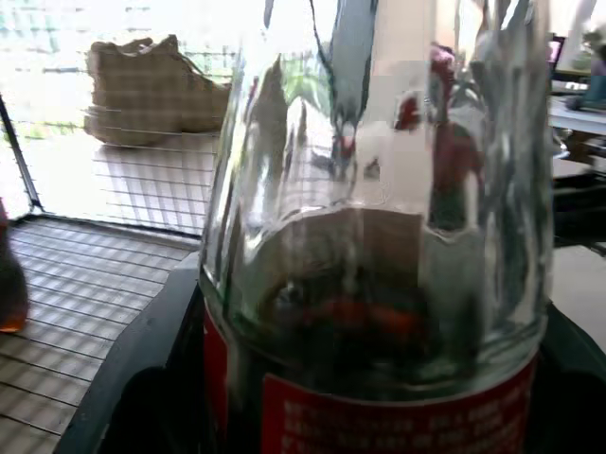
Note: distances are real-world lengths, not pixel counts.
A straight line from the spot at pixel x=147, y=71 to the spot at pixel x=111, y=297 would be 12.9 inches long.
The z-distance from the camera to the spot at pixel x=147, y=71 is 17.6 inches.
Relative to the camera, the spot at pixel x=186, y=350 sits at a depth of 2.5 inches.
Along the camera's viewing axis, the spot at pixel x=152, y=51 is 17.6 inches out.
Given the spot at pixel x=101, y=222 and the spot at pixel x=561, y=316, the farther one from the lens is the spot at pixel x=101, y=222.
